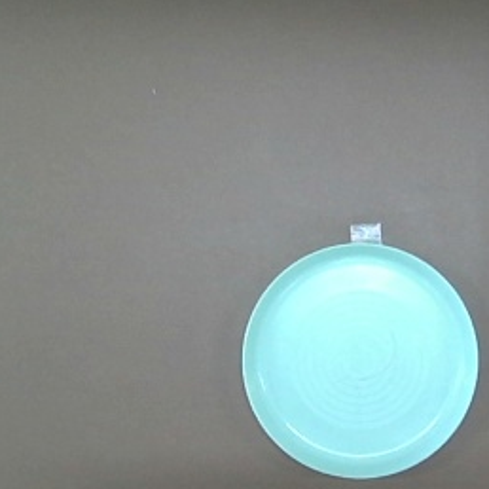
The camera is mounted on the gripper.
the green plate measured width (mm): 184
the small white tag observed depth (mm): 591
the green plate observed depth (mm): 589
